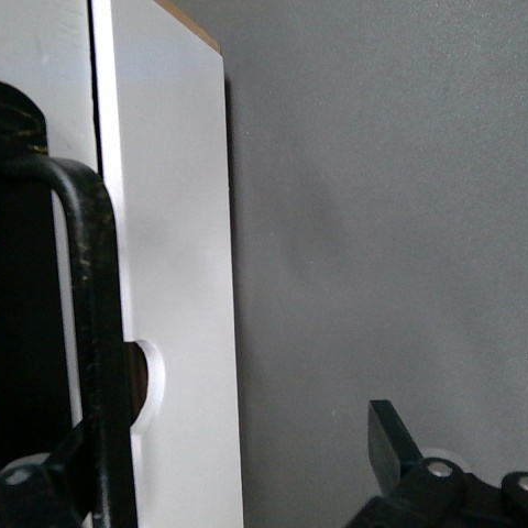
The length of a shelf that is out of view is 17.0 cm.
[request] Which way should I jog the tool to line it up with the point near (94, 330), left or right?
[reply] Left.
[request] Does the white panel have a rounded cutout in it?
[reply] Yes, there is a rounded cutout along its left edge.
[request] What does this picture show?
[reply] It shows a close view of a white panel against a grey surface, with black gripper parts at the edges of the frame.
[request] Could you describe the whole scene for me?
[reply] A white panel with a rounded cutout in its edge stands beside a plain grey surface. A black, curved bar-like part comes in from the left, and more black parts with metal screws show at the lower right. A strip of tan edge is visible at the top of the white panel.
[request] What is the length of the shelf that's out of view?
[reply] The out-of-view shelf is 17.0 cm long.
